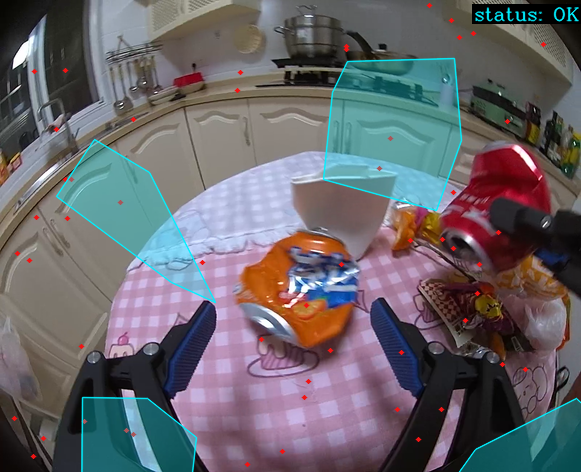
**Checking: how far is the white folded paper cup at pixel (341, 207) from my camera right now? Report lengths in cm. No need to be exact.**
Around 19 centimetres.

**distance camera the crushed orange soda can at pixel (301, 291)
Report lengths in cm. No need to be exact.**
Around 15 centimetres.

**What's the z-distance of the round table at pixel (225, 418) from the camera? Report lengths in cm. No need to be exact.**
Around 12 centimetres.

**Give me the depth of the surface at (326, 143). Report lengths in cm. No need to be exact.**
Around 82 centimetres.

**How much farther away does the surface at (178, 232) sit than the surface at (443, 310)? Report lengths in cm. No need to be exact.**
Around 11 centimetres.

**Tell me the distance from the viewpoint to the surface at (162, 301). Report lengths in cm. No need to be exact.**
Around 19 centimetres.

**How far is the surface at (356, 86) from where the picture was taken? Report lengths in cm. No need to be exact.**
Around 69 centimetres.

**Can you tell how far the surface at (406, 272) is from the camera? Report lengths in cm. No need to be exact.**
Around 21 centimetres.

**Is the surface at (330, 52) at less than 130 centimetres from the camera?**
Yes.

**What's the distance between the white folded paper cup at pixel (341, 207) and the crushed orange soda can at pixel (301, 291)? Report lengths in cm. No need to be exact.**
Around 8 centimetres.

